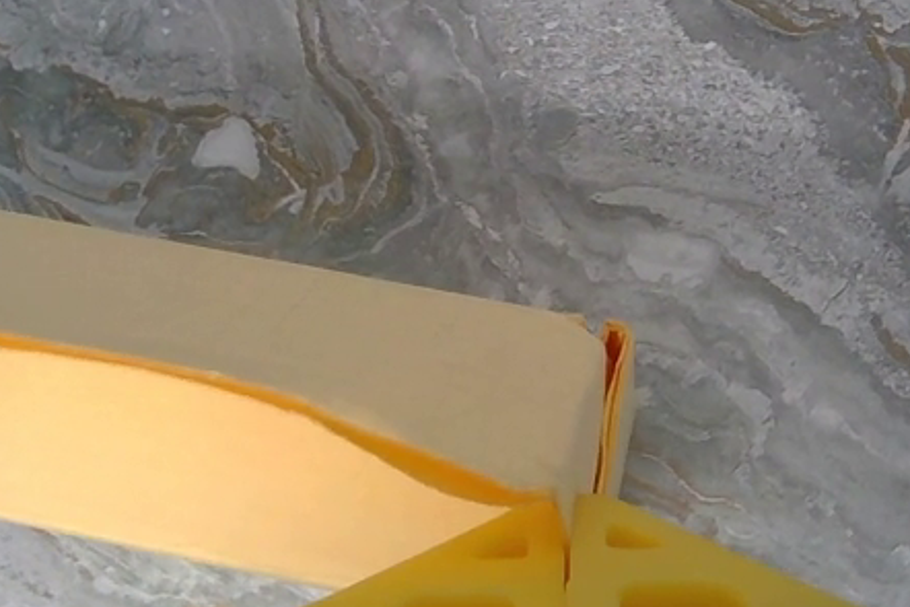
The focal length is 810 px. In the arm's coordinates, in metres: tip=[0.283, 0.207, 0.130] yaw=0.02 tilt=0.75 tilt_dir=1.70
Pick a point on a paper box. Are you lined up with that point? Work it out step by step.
Paper box: at (246, 363)
Going straight down, the gripper lands at: (611, 516)
Error right in the picture ≈ -0.040 m
Error up in the picture ≈ 0.022 m
Picture right, in the arm's axes = (cos(yaw), sin(yaw)) = (cos(0.02), sin(0.02)) = (1.000, 0.020)
Picture up, in the arm's axes = (-sin(yaw), cos(yaw)) = (-0.020, 1.000)
Move = error right * picture right + error up * picture up = -0.040 * (1.000, 0.020) + 0.022 * (-0.020, 1.000) = (-0.040, 0.021) m
Target = tip + move = (0.283, 0.207) + (-0.040, 0.021) = (0.243, 0.228) m
Distance to move = sqrt((-0.040)^2 + 0.021^2) = 0.045 m
Lined up (within 0.02 m)? 0.045 >= 0.02, so no
